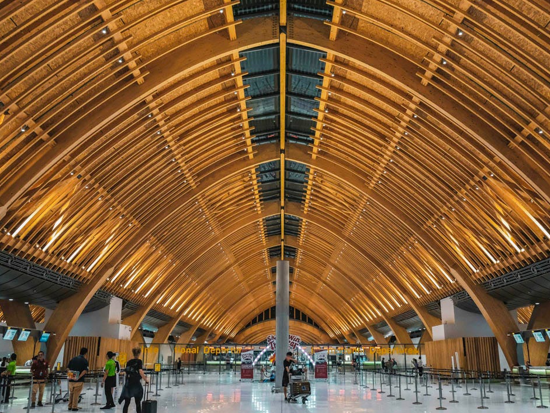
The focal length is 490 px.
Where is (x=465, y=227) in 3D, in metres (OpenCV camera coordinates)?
(9.50, 1.04, 24.44)

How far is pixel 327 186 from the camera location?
31.8 m

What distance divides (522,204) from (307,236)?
25009 mm

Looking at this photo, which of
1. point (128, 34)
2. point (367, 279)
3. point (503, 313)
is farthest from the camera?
point (367, 279)

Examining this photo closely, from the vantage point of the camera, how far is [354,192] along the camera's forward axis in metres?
29.9

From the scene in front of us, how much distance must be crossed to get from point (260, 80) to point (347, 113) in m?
4.33

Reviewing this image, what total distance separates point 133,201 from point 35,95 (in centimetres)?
1062

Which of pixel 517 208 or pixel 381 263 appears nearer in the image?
pixel 517 208

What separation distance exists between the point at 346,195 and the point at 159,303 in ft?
62.3

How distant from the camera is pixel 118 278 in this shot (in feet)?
102

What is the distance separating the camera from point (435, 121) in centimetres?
2038

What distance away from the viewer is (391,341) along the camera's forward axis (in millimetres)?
61462

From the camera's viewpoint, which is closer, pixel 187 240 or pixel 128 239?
pixel 128 239

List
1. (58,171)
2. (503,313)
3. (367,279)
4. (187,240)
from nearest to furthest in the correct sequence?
(58,171) → (503,313) → (187,240) → (367,279)

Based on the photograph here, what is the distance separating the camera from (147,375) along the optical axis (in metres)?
30.9

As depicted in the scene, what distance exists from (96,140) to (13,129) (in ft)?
12.4

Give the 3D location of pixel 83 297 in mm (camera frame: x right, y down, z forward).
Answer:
(-10666, 5061, 27446)

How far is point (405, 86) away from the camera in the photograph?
18.0m

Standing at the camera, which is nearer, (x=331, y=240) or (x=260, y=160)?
(x=260, y=160)

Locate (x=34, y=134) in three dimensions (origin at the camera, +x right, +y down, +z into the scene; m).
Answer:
(-8.48, -2.55, 17.52)

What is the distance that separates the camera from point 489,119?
1812 centimetres

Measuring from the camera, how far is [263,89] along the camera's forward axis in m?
22.7

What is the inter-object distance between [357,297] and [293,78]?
32.7 meters
